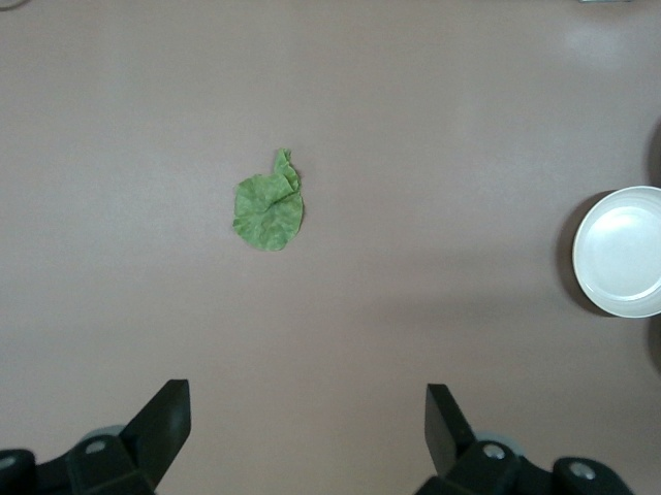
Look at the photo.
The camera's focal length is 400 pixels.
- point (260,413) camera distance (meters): 0.62
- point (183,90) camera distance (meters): 0.59
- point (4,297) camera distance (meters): 0.60
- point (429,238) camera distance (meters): 0.61
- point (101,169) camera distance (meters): 0.59
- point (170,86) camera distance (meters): 0.58
